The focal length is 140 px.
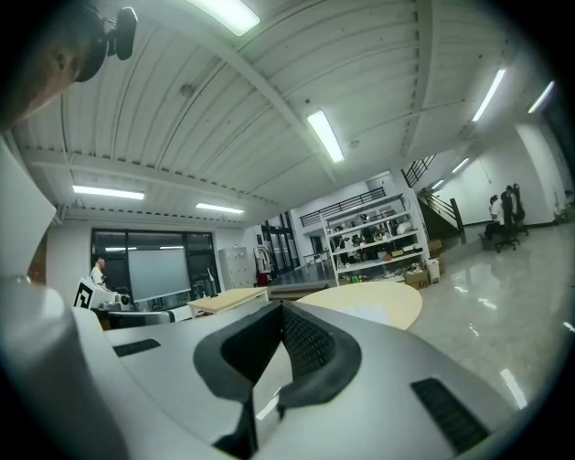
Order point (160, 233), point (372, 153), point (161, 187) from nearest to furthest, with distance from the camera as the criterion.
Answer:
1. point (161, 187)
2. point (372, 153)
3. point (160, 233)

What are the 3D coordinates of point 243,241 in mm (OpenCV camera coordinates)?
(-1733, 467, 5305)

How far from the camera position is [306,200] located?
4044 mm

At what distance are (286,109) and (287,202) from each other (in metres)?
3.07

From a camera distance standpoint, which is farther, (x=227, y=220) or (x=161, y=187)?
(x=227, y=220)

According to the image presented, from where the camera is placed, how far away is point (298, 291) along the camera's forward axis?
358.6 centimetres

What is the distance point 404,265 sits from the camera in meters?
2.64

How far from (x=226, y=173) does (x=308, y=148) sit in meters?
1.56

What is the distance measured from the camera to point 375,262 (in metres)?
2.59

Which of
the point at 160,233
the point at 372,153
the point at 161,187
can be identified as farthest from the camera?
the point at 160,233

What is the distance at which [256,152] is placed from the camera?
206.7 cm

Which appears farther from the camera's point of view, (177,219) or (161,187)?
(177,219)

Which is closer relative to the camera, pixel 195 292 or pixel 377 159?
pixel 377 159

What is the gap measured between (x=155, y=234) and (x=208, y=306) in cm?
325.4

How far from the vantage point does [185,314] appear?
2741 millimetres

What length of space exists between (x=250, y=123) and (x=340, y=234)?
2738 mm

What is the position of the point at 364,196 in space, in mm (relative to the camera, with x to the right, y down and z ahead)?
(4904, -2179, 8141)

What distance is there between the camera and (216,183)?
2.56m

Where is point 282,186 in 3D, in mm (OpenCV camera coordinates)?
(-135, -1095, 3372)

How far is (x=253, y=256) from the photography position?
18.019ft

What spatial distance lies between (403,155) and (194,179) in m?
4.63

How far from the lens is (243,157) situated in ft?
6.91

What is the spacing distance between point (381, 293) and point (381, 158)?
3.40 meters
